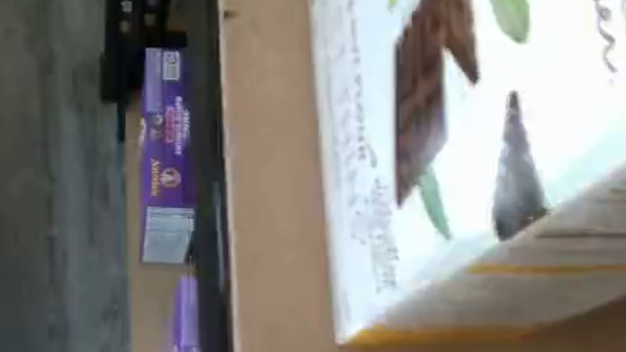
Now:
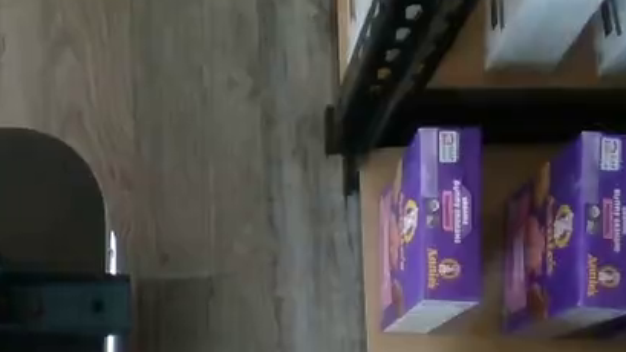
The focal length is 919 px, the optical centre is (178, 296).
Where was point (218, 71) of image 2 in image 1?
out of view
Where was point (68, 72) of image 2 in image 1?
out of view
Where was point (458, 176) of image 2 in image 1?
[180, 93]
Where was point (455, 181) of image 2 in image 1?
[177, 97]
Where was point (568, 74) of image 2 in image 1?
hidden
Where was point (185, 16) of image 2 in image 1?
out of view
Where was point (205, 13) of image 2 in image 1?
out of view
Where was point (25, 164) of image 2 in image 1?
out of view
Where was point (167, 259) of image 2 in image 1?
out of view
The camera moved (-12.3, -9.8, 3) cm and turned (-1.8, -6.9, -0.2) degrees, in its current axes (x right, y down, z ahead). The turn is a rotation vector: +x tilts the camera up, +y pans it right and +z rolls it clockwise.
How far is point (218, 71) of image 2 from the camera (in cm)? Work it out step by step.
Match in image 1: out of view, so can't triangulate
Estimated depth ~ 103.5 cm
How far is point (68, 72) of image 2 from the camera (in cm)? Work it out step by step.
Match in image 1: out of view, so can't triangulate
Estimated depth ~ 104.1 cm
